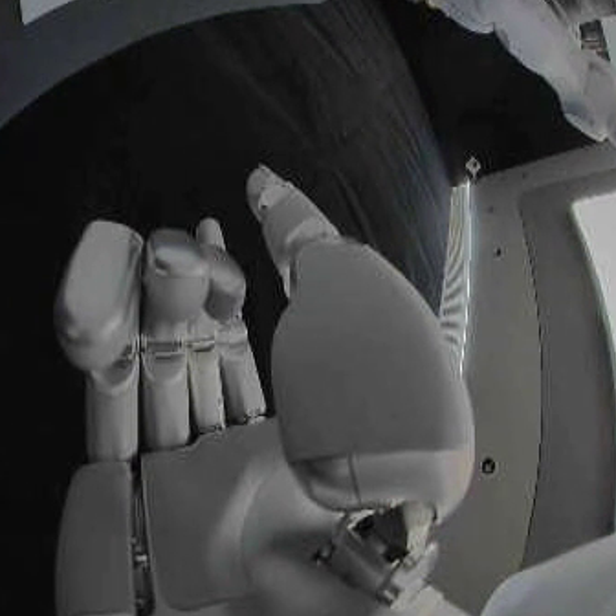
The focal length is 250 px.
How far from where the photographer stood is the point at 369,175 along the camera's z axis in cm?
116.1

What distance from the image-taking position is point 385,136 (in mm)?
1347

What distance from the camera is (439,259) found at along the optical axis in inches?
74.51

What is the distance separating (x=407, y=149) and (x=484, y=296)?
105.2cm

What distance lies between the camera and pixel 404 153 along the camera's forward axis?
152.4 centimetres

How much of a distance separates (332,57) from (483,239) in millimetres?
1822

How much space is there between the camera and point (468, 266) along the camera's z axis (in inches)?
74.05

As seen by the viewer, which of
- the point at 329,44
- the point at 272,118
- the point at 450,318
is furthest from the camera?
the point at 450,318

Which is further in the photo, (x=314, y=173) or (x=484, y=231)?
(x=484, y=231)

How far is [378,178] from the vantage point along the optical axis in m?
1.23

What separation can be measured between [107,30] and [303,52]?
0.99 m

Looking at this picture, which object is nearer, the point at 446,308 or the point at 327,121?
the point at 327,121

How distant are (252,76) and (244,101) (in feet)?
0.35

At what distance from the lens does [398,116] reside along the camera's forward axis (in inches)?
60.79

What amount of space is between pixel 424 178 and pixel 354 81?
0.94 meters

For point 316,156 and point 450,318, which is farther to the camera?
point 450,318

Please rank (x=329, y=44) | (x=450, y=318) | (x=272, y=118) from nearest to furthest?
(x=272, y=118)
(x=329, y=44)
(x=450, y=318)

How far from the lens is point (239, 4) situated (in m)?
0.31

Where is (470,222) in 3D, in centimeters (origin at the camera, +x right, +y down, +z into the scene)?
(162.7, -62.3, 214.1)

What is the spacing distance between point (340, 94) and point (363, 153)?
0.866ft

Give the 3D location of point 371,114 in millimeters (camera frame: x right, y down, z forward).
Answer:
(397, -877, 1243)

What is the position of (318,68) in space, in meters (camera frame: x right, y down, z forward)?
(0.080, -0.870, 0.926)

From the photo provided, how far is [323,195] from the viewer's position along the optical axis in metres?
0.91
